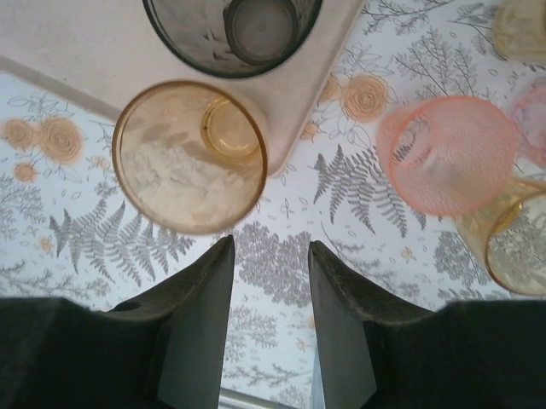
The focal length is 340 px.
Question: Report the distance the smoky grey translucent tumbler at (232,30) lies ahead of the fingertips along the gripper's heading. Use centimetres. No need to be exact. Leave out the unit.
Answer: 21

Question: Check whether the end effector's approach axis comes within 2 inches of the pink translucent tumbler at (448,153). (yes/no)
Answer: No.

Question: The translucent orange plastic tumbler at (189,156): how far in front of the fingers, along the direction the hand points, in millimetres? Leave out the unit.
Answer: 58

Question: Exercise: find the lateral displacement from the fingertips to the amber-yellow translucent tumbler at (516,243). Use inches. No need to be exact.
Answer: right 9

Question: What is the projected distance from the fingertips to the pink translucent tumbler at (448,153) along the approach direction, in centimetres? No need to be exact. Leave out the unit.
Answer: 8

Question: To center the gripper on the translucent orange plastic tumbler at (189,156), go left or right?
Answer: left

